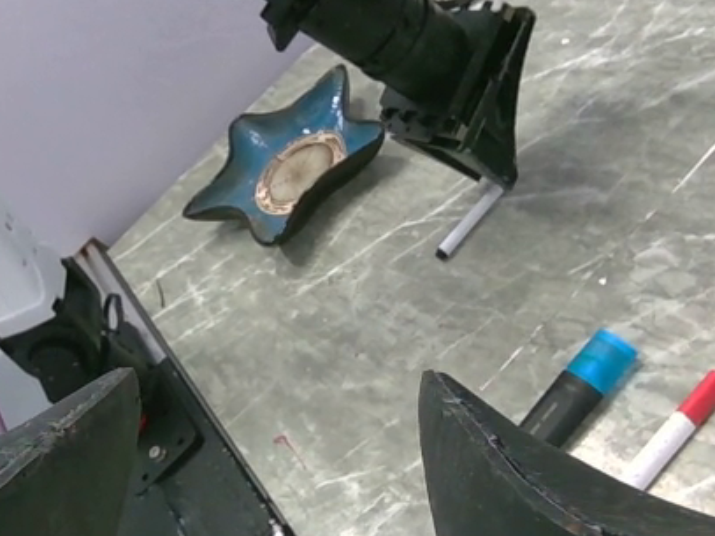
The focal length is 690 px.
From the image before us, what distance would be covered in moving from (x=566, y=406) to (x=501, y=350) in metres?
0.070

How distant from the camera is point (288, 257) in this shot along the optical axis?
24.47 inches

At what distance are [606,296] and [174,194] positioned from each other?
520 mm

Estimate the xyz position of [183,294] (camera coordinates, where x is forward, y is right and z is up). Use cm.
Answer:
(66.9, -17.2, -2.6)

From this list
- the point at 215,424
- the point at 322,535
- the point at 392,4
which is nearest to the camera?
the point at 392,4

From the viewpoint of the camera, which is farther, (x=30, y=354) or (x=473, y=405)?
(x=30, y=354)

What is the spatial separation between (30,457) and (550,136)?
514mm

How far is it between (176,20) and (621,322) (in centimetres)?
58.8

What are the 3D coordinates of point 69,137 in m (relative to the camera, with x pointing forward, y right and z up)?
(0.757, -0.324, 0.146)

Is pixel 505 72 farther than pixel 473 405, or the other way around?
pixel 505 72

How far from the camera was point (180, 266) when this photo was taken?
2.306 feet

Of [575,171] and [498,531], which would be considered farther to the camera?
[575,171]

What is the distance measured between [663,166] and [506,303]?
0.452 feet

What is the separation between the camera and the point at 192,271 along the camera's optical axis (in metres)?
0.685

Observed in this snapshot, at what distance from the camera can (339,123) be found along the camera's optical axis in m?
0.669

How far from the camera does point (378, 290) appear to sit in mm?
542

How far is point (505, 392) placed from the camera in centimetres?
43.5

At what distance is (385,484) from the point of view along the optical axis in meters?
0.436

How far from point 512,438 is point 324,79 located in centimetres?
62.7

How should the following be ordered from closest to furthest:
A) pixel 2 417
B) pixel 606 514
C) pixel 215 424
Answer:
pixel 606 514
pixel 215 424
pixel 2 417

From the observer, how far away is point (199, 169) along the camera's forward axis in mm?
803

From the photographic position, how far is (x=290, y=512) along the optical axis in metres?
0.457

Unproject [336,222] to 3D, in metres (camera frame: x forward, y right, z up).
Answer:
(0.617, -0.020, 0.040)
